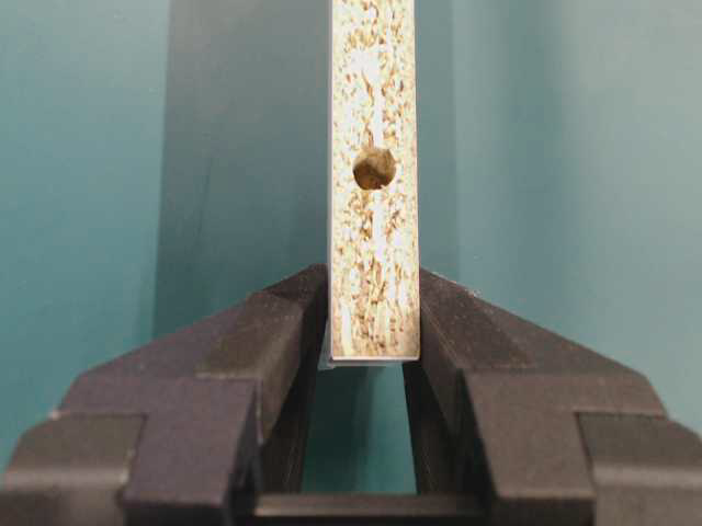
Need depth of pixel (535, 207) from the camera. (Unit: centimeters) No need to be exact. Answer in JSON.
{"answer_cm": 17}

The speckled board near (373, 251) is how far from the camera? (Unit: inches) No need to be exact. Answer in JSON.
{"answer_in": 4}

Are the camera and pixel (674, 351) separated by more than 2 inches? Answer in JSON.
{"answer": true}

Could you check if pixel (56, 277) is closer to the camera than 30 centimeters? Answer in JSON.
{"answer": true}

